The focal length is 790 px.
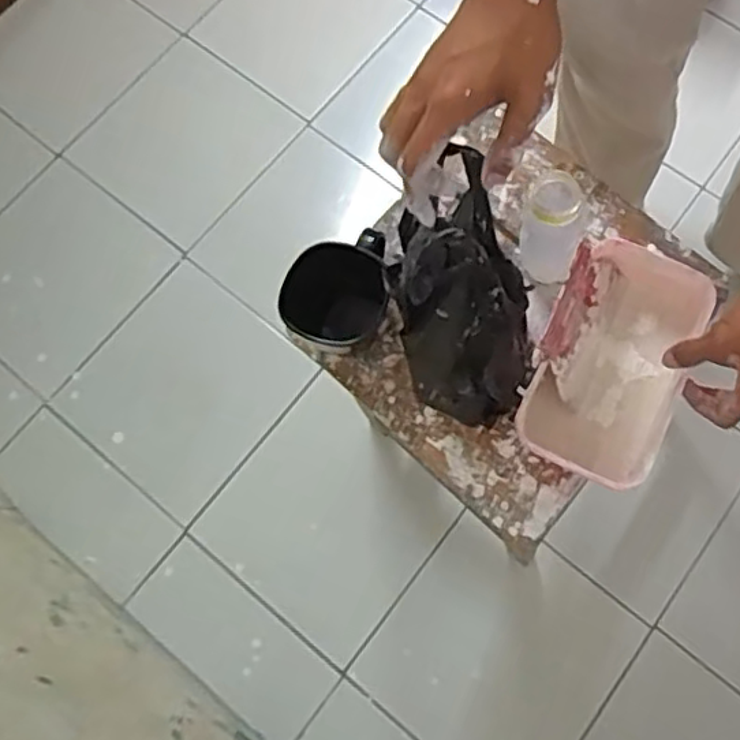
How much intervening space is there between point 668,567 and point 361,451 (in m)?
0.47

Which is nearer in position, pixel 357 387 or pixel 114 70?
pixel 357 387

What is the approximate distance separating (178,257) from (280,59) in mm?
401

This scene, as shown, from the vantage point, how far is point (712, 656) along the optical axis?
1067 mm

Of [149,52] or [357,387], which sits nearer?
[357,387]

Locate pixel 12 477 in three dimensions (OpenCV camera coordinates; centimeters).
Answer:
(-51.7, 14.8, 129.5)

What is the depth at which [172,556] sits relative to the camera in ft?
4.00

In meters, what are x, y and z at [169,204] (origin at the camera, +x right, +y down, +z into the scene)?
(-0.328, -0.283, 1.362)

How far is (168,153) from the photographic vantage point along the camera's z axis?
1.39 meters

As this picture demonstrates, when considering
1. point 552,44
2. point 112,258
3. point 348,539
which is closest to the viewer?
point 552,44

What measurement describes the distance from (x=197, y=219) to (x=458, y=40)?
97.4 centimetres

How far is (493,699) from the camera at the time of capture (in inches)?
43.33

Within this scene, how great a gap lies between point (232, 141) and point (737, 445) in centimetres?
96.8

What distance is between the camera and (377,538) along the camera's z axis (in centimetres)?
118.9

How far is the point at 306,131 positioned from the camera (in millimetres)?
1355

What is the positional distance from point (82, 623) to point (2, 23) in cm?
105.9

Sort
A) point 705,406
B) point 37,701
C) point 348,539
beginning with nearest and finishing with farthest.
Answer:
point 705,406
point 37,701
point 348,539

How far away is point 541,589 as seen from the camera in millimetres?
1110

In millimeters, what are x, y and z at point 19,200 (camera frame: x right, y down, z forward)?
(-573, -291, 1393)

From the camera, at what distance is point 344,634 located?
1165mm

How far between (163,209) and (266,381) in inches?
13.92

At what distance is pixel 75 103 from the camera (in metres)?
1.41
